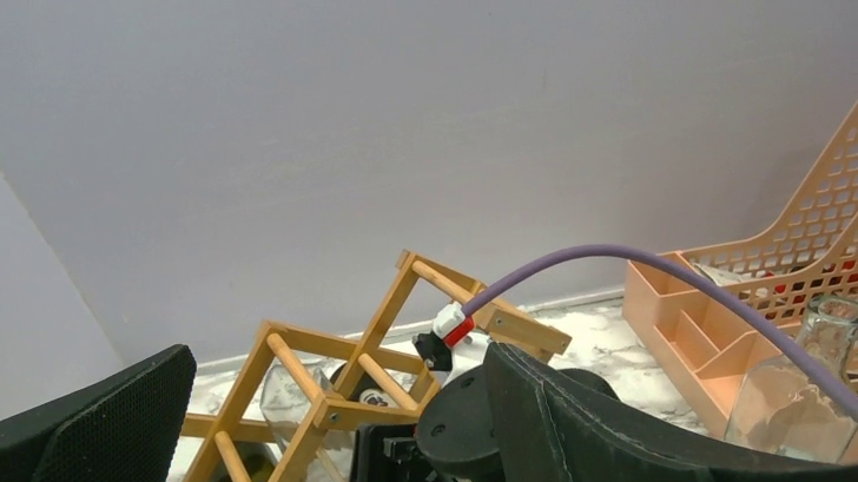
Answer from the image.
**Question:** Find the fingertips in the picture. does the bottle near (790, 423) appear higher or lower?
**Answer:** lower

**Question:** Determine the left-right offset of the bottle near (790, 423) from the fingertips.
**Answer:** 11.9 inches to the right

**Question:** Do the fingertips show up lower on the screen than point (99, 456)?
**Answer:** no

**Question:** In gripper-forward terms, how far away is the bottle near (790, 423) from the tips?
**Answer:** 2.7 inches

